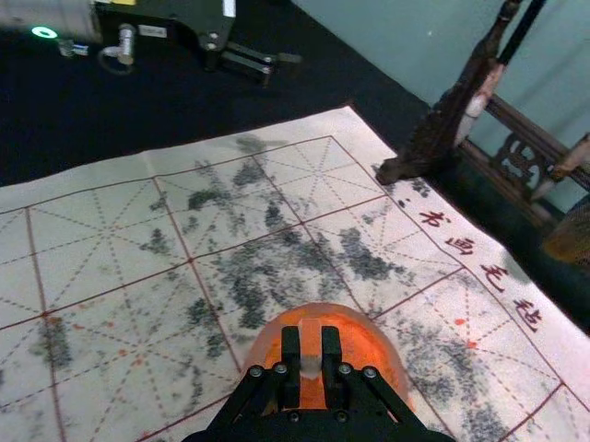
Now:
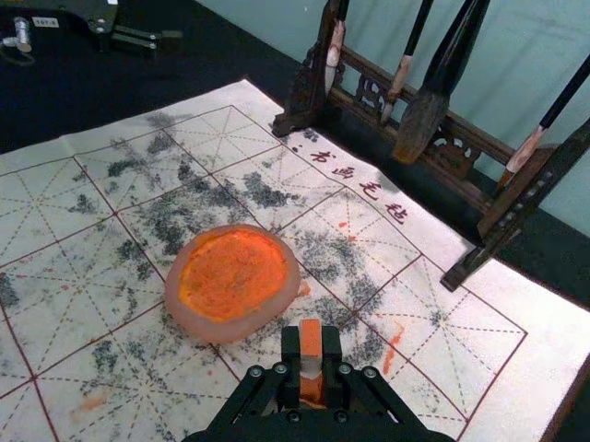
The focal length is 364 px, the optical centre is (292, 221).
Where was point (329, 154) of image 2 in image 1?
[442, 216]
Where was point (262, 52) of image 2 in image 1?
[367, 75]
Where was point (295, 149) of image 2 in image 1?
[401, 204]
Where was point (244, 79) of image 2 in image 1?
[348, 106]
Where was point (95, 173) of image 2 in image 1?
[174, 203]
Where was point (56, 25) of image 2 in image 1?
[163, 35]
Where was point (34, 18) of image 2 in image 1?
[141, 26]
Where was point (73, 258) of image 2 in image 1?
[137, 312]
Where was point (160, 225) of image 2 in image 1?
[240, 284]
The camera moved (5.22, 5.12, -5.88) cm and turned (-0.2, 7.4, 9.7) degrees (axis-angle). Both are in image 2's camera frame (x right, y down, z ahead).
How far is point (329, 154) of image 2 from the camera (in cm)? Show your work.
Same point in image 1: (442, 216)
Lens distortion: small
With the camera's turn undone = (442, 216) rotated by (0.2, -7.4, -9.7) degrees = (387, 195)
Disparity in x = 387 - 329 = 58 px
Pixels from centre = 387 - 292 = 95 px
Depth = (focal length · move right - pixels from centre · move ahead) / disparity = (364 · 5.22 - 95 · (-5.88)) / 58 = (1900.08 - (-558.6)) / 58 = 2458.68 / 58 = 42.4 cm
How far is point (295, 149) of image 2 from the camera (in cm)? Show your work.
Same point in image 1: (401, 204)
Lens distortion: small
With the camera's turn undone = (401, 204) rotated by (0.2, -7.4, -9.7) degrees = (347, 190)
Disparity in x = 347 - 295 = 52 px
Pixels from centre = 347 - 292 = 55 px
Depth = (focal length · move right - pixels from centre · move ahead) / disparity = (364 · 5.22 - 55 · (-5.88)) / 52 = (1900.08 - (-323.4)) / 52 = 2223.48 / 52 = 42.8 cm
